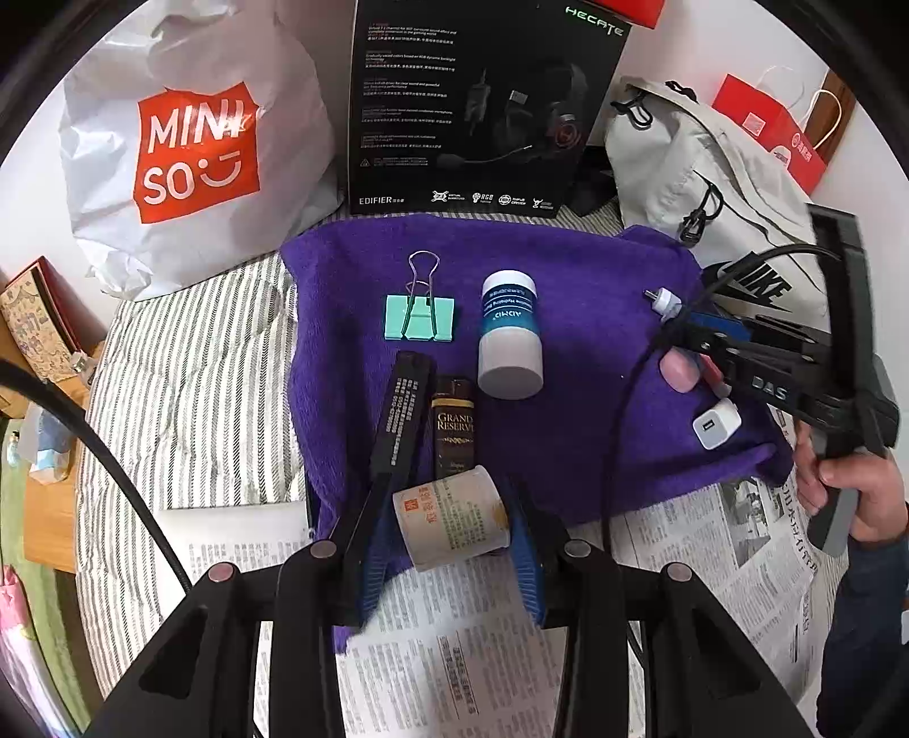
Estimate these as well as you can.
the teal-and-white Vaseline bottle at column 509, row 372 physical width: 0.03 meters
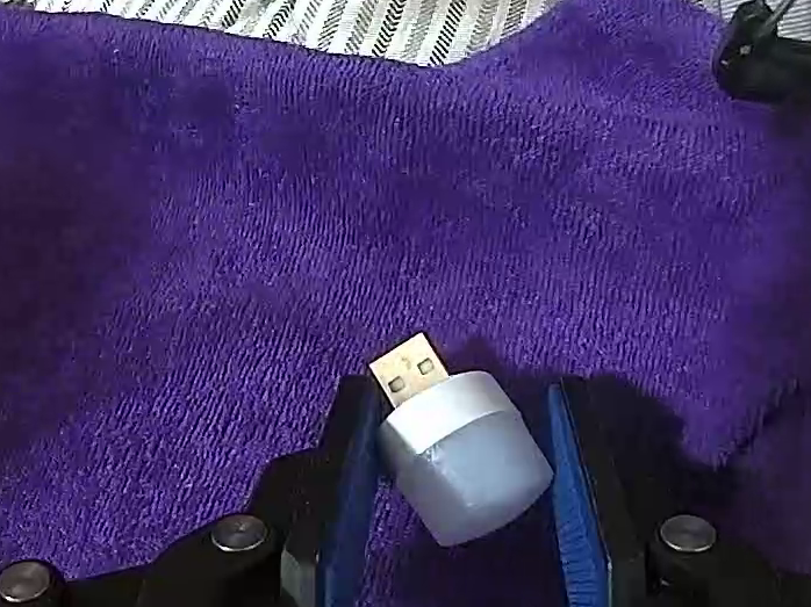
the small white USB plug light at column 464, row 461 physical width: 0.02 meters
